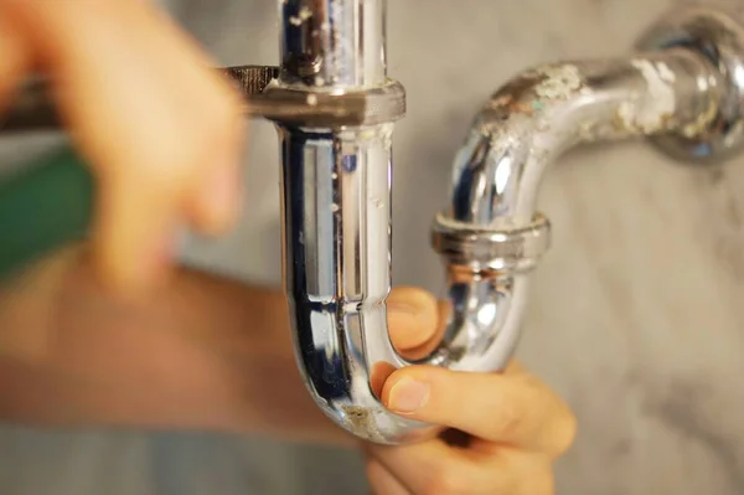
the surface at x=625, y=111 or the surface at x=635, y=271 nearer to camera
the surface at x=625, y=111

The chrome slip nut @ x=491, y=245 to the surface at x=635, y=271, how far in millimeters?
125 millimeters

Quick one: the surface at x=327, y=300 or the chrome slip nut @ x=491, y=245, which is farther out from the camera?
the chrome slip nut @ x=491, y=245

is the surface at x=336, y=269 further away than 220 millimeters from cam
yes

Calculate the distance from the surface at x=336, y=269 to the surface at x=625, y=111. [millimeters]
161 millimeters

